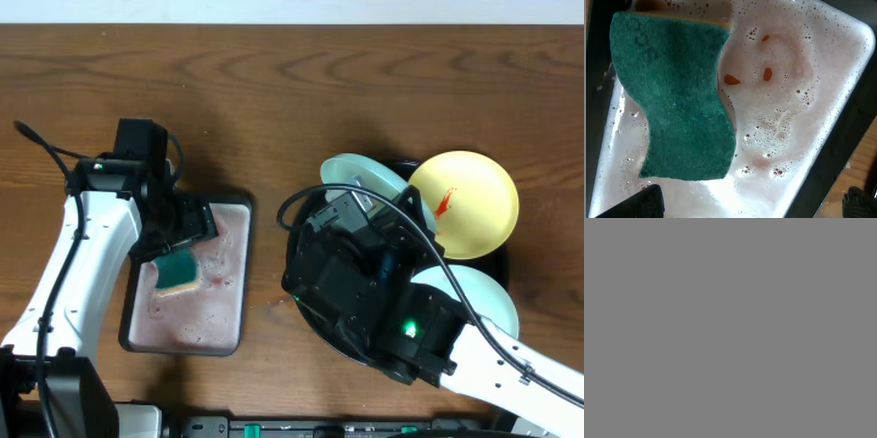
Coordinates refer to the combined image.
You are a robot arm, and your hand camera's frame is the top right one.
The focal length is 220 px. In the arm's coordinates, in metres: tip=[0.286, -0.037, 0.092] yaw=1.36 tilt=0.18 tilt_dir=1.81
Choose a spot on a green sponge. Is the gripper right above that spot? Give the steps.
Green sponge: at (680, 97)
Going straight down, the gripper lands at: (735, 128)
Error right in the image ≈ -0.036 m
Error up in the image ≈ 0.026 m
Image right, in the arm's axes = (cos(yaw), sin(yaw)) = (cos(1.36), sin(1.36)) = (0.209, 0.978)
Image up, in the arm's axes = (-sin(yaw), cos(yaw)) = (-0.978, 0.209)
Move = error right × image right + error up × image up = -0.036 × (0.209, 0.978) + 0.026 × (-0.978, 0.209) = (-0.033, -0.030) m
Target = tip + move = (0.286, -0.037) + (-0.033, -0.030) = (0.253, -0.067) m
Distance to move = √((-0.033)² + (-0.030)²) = 0.045 m
Lined up (within 0.02 m)? 0.045 ≥ 0.02, so no
